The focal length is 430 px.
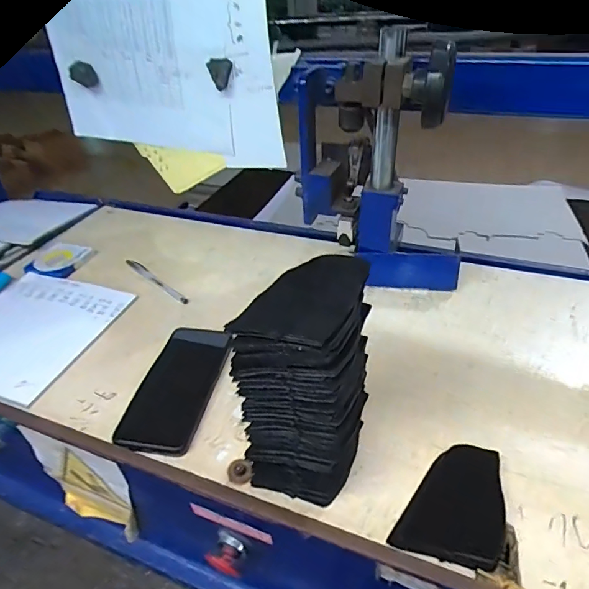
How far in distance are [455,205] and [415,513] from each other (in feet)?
4.396

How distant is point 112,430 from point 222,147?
16.68 inches

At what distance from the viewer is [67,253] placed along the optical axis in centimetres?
65.8

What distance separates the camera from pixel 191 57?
1.949 ft

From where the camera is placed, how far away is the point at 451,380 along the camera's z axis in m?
0.454

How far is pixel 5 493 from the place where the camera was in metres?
0.553

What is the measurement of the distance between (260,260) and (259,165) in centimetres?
14.0

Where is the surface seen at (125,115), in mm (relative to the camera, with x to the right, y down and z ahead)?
(-260, -275, 665)

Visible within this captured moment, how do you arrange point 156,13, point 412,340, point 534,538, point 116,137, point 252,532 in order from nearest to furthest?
point 534,538, point 252,532, point 412,340, point 156,13, point 116,137

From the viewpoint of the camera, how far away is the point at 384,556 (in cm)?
32.0

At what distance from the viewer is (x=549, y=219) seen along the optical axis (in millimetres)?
1460

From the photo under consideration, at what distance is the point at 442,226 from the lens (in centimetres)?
150.1

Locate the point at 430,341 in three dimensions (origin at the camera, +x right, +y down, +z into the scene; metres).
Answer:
(0.157, 0.054, 0.501)

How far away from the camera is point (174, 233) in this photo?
2.191 ft

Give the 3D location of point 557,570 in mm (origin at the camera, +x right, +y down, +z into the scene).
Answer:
(192, 202, 317)

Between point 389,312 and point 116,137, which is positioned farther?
point 116,137

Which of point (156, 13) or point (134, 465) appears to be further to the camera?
point (156, 13)

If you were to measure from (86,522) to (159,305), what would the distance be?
0.896ft

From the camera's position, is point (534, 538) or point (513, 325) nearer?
point (534, 538)

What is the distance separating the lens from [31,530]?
2.095 ft

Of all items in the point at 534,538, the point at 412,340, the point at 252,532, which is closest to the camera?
the point at 534,538

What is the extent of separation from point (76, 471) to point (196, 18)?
0.568 metres

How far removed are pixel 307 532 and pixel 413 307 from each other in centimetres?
31.0
